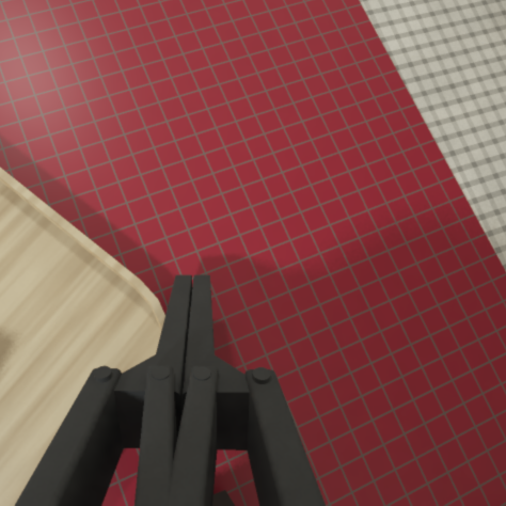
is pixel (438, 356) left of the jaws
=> No.
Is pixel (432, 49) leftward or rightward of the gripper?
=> right
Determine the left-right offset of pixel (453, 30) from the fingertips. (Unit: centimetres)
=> right 12.7
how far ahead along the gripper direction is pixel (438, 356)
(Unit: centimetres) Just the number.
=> 0.7
